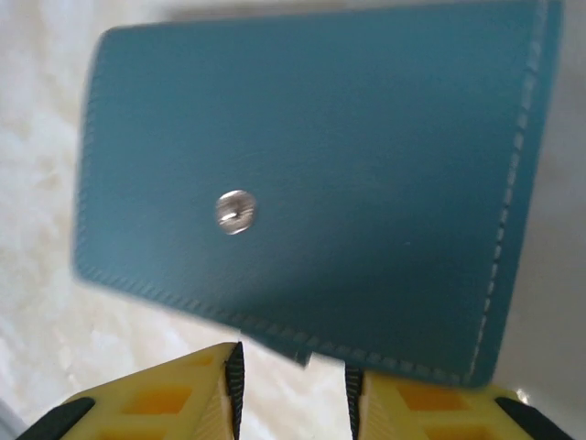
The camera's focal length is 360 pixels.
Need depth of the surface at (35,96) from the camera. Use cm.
14.5

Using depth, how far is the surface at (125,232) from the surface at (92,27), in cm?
8.2

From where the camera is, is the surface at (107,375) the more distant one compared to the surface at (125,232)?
Yep.

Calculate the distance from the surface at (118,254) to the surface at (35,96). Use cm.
9.8

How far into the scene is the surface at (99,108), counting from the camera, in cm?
9.5

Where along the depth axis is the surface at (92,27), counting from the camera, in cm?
12.4

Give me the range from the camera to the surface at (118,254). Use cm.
9.4

